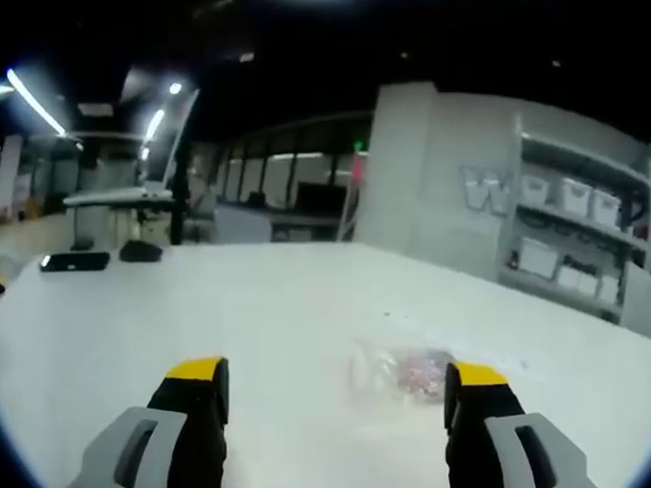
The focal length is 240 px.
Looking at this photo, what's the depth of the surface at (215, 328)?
approximately 238 mm
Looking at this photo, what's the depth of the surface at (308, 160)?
approximately 3936 mm
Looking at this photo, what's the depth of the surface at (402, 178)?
approximately 2408 mm
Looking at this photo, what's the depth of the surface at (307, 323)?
approximately 295 mm
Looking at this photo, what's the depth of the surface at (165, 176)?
approximately 414 mm
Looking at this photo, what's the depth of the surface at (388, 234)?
approximately 2516 mm
